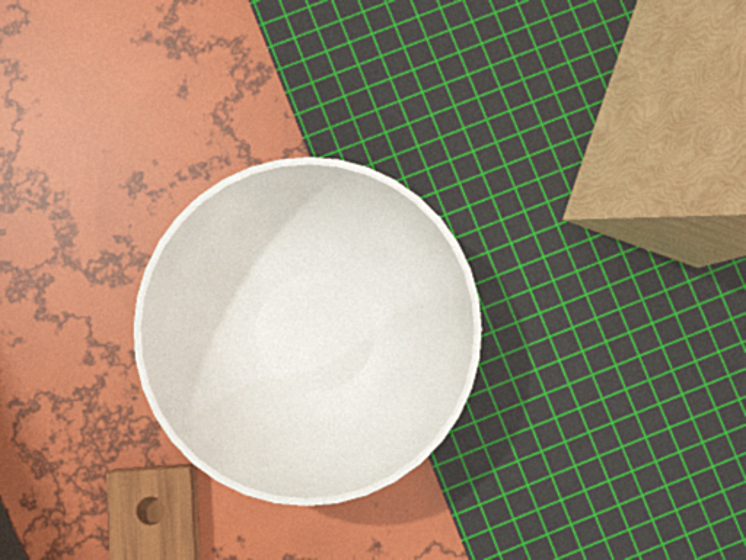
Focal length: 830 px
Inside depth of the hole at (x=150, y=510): 0.7 centimeters
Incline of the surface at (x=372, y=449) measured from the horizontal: 60 degrees
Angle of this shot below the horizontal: 85 degrees
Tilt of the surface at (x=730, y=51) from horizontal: 67 degrees
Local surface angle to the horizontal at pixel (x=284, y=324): 0 degrees
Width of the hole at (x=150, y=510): 1.4 centimeters
